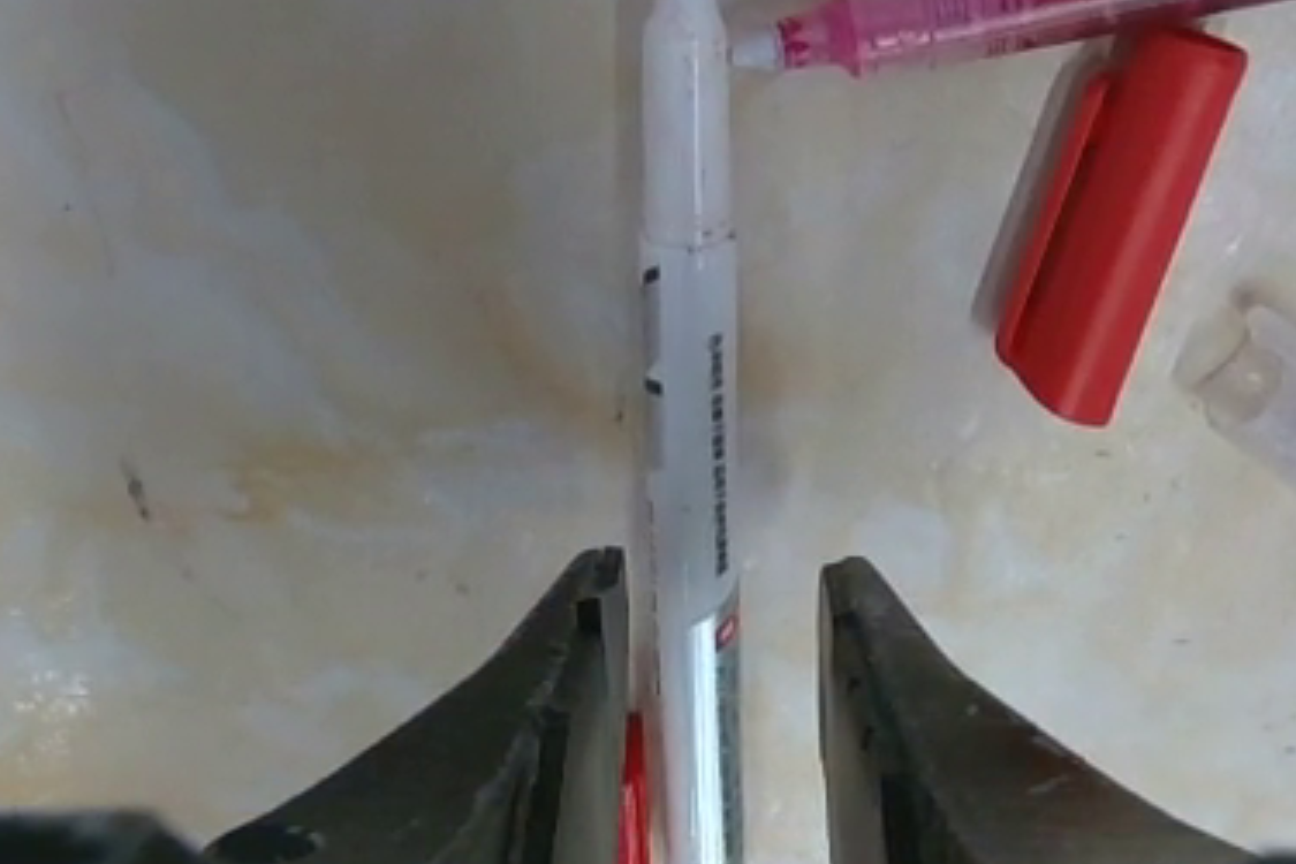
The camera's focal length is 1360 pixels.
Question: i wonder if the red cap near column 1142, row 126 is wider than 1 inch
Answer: Nope

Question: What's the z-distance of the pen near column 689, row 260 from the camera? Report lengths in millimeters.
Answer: Roughly 137 millimeters

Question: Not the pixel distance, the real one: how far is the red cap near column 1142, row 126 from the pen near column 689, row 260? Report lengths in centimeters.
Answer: Roughly 5 centimeters

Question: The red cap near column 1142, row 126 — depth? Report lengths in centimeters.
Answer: Roughly 13 centimeters

